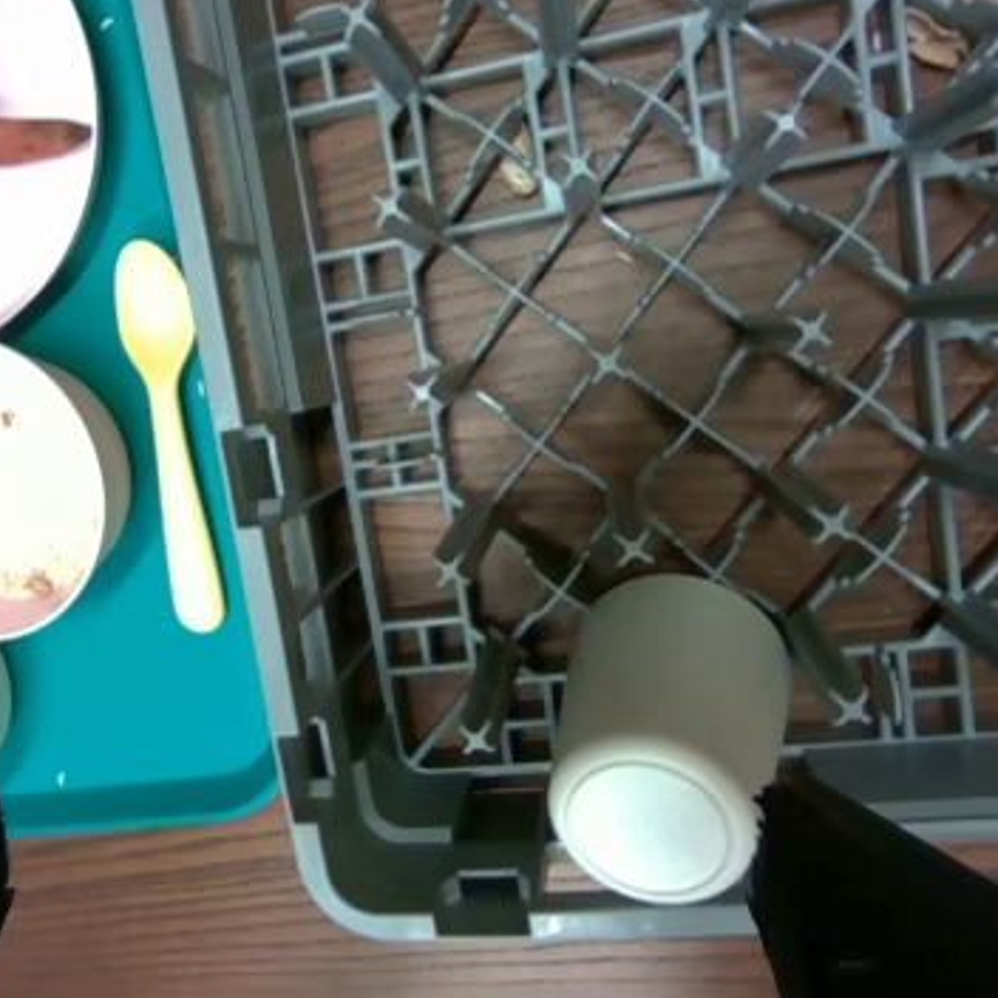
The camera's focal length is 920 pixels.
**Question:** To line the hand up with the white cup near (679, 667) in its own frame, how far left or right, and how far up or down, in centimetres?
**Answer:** The gripper should go 8.8 cm right and 9.1 cm down.

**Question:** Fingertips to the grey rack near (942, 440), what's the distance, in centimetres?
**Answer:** I estimate 28.6 cm.

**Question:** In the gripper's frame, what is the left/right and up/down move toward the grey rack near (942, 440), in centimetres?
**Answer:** It's 18.7 cm right and 4.2 cm down.

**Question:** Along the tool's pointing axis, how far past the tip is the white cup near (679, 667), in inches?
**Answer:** 6.0 in from the fingertips.

